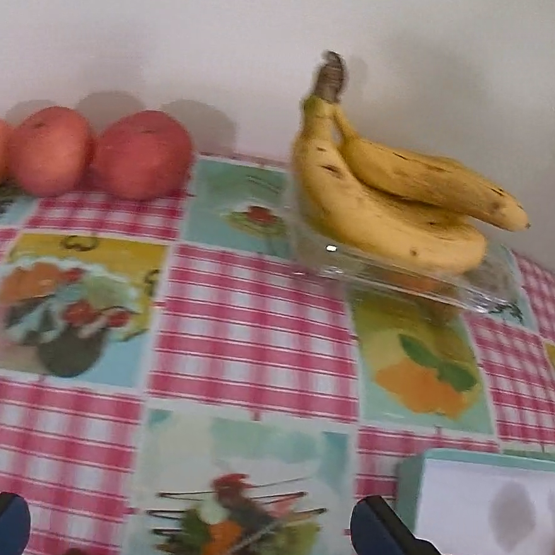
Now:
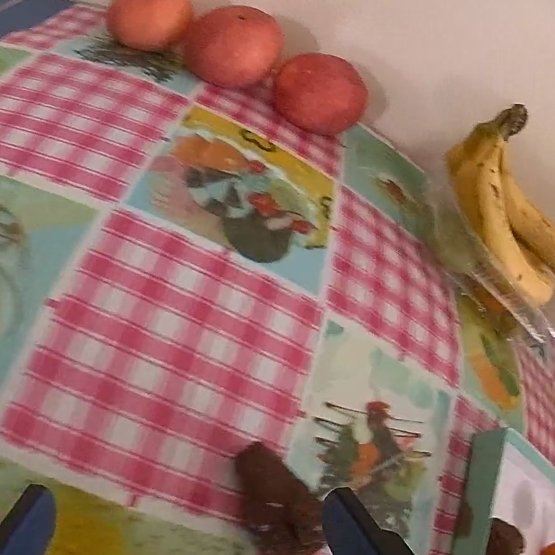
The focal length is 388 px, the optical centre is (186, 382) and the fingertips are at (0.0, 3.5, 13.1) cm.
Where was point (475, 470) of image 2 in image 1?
[402, 506]
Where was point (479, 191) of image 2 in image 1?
[310, 183]
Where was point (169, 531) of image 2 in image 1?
out of view
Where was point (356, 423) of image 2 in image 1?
[202, 504]
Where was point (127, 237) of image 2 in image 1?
out of view
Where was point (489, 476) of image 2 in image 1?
[410, 512]
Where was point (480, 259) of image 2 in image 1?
[347, 257]
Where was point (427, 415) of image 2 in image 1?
[312, 468]
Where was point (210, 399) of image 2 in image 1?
[40, 515]
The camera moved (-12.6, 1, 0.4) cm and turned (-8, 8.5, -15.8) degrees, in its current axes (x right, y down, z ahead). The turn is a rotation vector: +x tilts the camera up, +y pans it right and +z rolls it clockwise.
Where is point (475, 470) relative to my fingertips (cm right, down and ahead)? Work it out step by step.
Match in image 1: (402, 506)
Lens distortion: too large to triangulate
Depth ≈ 20.3 cm
Right of the camera ≈ 19.4 cm
Down from the camera ≈ 5.9 cm
From the fingertips = (right, down, depth) - fingertips = (19.4, 5.9, 20.3) - (0.0, 3.5, 13.1) = (19.4, 2.4, 7.2) cm
Between the fingers? no
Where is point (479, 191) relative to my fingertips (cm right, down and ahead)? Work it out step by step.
Match in image 1: (310, 183)
Lens distortion: too large to triangulate
Depth ≈ 18.7 cm
Right of the camera ≈ 20.2 cm
Down from the camera ≈ -13.2 cm
From the fingertips = (right, down, depth) - fingertips = (20.2, -13.2, 18.7) - (0.0, 3.5, 13.1) = (20.2, -16.7, 5.6) cm
Between the fingers? no
